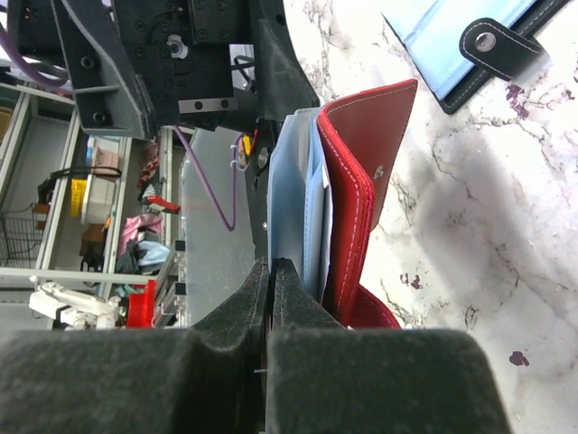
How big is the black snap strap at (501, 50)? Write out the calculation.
Physical size ≈ 4.3 cm
Edge pixels: (463, 31), (530, 65)
Size in pixels = √((530 - 463)² + (65 - 31)²) = 75 px
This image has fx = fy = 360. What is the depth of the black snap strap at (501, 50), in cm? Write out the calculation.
Distance = focal length × physical size / size in pixels = 360 × 4.3 / 75 = 20.6 cm
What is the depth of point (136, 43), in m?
0.22
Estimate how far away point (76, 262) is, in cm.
217.8
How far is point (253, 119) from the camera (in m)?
0.52
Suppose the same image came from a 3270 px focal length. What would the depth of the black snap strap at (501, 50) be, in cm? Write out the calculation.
Distance = focal length × physical size / size in pixels = 3270 × 4.3 / 75 = 187.5 cm
